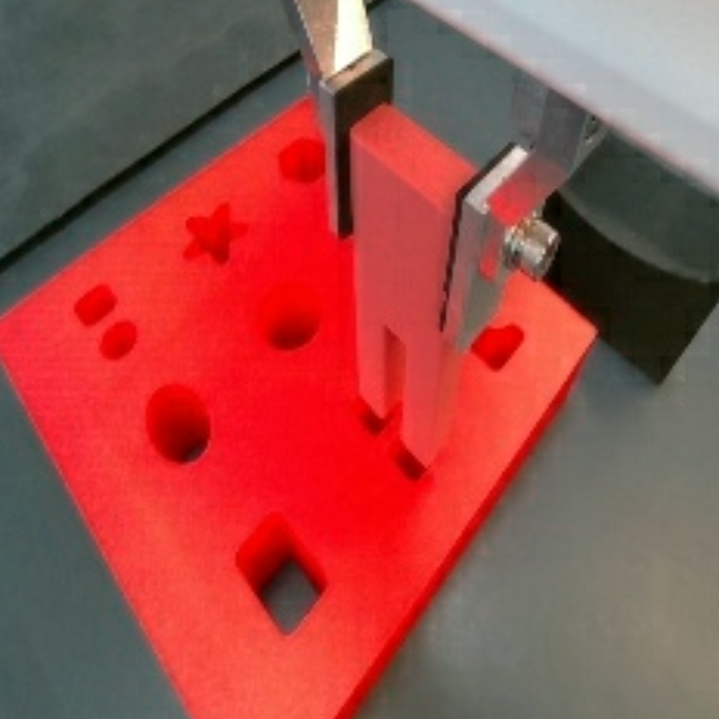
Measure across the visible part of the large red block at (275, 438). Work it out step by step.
Physical size ≈ 23.2 cm
Endpoints: (64, 276), (445, 569)
Size in pixels = √((445 - 64)² + (569 - 276)²) = 481 px
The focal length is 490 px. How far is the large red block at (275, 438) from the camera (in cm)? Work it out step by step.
Depth = focal length × physical size / size in pixels = 490 × 23.2 / 481 = 23.6 cm
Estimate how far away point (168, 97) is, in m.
0.384
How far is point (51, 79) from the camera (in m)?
0.339
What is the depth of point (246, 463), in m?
0.219
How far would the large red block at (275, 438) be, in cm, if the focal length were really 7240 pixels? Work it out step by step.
Depth = focal length × physical size / size in pixels = 7240 × 23.2 / 481 = 349.2 cm
